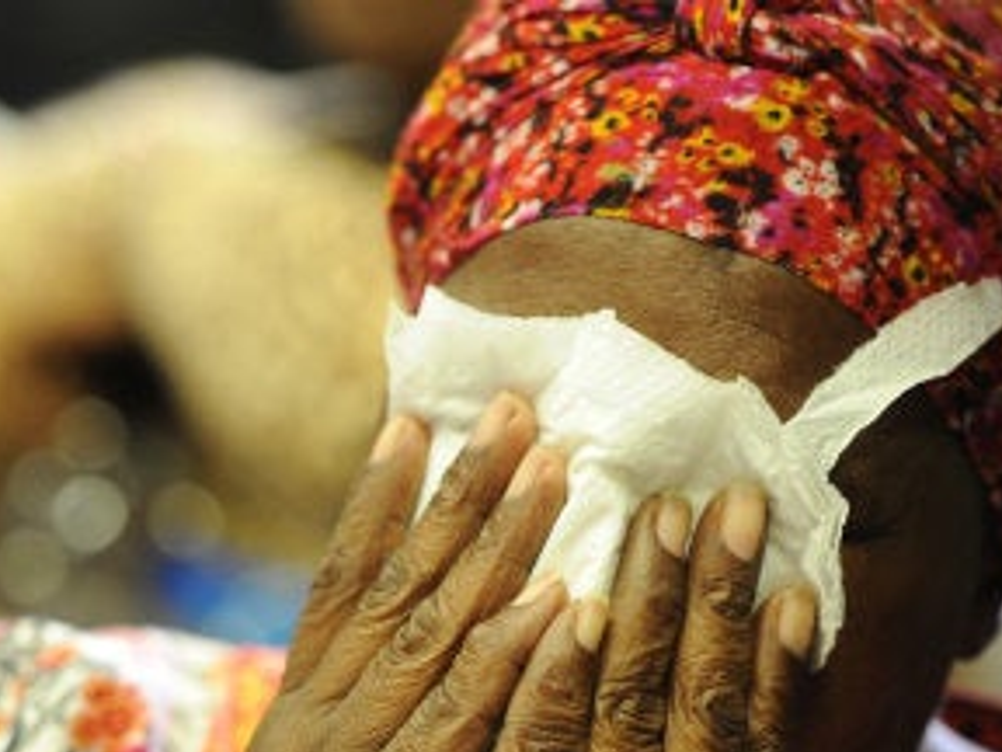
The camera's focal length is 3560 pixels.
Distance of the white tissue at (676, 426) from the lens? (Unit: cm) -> 88 centimeters.
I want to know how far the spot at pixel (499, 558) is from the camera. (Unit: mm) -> 883 millimeters.
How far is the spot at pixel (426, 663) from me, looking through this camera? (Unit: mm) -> 883 millimeters.
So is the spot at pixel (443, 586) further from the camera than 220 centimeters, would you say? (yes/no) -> No.
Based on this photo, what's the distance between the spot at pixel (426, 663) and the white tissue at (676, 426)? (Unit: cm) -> 9 centimeters.
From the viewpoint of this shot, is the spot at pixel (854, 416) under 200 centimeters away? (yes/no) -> Yes.
